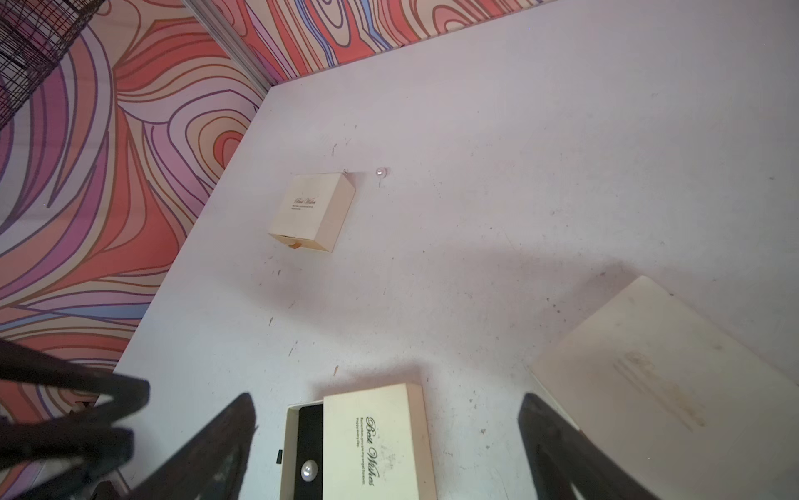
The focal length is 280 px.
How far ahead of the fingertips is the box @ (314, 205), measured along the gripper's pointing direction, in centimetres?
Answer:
Approx. 28.6 centimetres.
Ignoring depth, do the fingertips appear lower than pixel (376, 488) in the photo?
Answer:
No.
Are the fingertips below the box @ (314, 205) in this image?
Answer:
Yes.
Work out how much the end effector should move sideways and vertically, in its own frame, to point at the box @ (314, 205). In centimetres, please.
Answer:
It's 9.5 centimetres to the left and 2.7 centimetres down in the gripper's frame.
